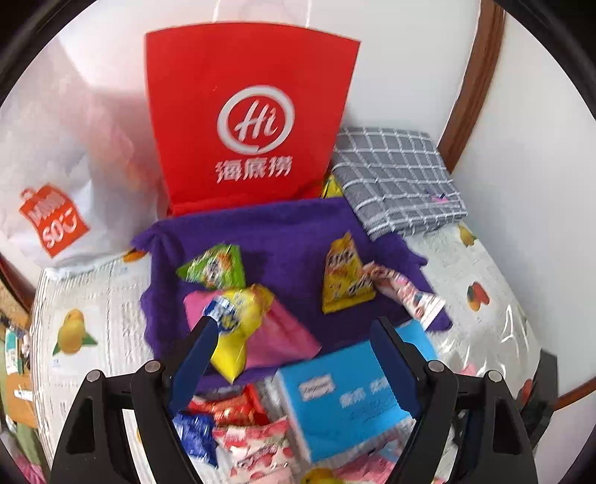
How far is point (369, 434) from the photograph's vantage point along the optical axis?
0.453 ft

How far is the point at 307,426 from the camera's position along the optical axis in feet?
0.459

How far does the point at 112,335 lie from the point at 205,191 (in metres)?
0.217

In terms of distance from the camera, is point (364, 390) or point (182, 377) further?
point (364, 390)

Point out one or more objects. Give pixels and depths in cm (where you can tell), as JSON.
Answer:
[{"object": "white Miniso plastic bag", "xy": [56, 168]}, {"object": "yellow-orange packet", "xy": [343, 276], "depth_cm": 25.3}, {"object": "flat pink packet", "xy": [287, 335], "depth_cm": 19.6}, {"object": "purple towel", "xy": [283, 231], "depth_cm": 32.6}, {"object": "yellow snack bag", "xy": [242, 324], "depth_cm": 18.1}, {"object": "pink-and-white stick wrapper", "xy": [410, 294], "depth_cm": 24.8}]

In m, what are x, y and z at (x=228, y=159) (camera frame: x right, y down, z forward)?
(-0.077, -0.117, 0.245)

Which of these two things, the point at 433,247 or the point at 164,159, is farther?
the point at 433,247

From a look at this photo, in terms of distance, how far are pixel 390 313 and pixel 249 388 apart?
19.4 cm

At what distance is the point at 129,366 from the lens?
0.597ft

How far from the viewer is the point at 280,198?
324 millimetres

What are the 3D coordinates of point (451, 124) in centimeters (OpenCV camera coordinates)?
(45.0, -38.5, 45.4)

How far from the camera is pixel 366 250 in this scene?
1.076 feet

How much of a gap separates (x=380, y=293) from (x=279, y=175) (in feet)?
0.674

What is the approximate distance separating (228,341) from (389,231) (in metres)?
0.254

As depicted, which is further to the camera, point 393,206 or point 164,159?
point 393,206

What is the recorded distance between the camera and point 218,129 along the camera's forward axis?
20.7 centimetres

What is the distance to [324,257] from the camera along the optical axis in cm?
31.1

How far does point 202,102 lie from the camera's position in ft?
0.574
